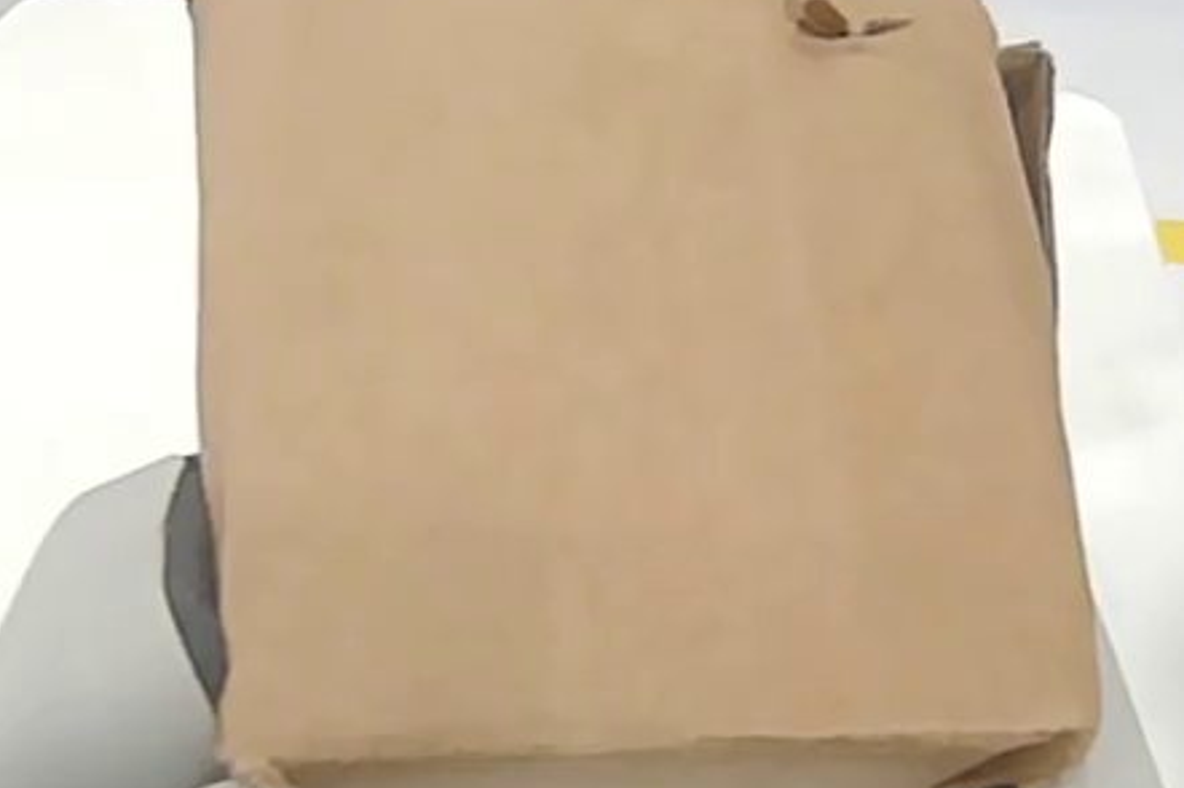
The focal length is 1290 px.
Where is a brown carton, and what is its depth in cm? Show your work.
Location: (641, 489)
Edges: (203, 457), (1060, 424)
Apparent size = √((1060 - 203)² + (457 - 424)²) = 858 px
Physical size ≈ 7.0 cm
Depth = focal length × physical size / apparent size = 1290 × 7.0 / 858 = 10.5 cm
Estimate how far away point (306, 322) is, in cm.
10.3
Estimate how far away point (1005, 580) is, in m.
0.103
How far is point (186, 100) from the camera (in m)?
0.624
